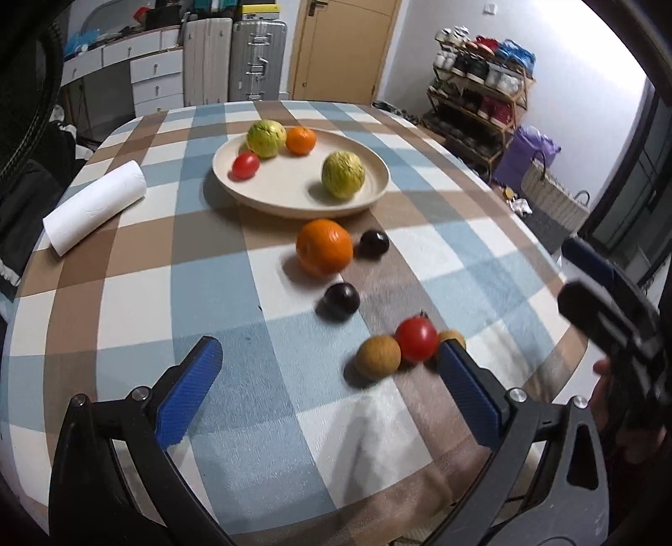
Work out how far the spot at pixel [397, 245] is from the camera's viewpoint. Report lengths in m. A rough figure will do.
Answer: About 0.27 m.
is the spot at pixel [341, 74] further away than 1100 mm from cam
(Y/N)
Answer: Y.
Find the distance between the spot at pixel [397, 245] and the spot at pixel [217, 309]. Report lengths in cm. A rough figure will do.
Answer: About 19 cm.
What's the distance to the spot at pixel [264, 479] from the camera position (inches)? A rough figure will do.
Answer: About 4 in.
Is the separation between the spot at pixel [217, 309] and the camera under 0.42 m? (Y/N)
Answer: Y.
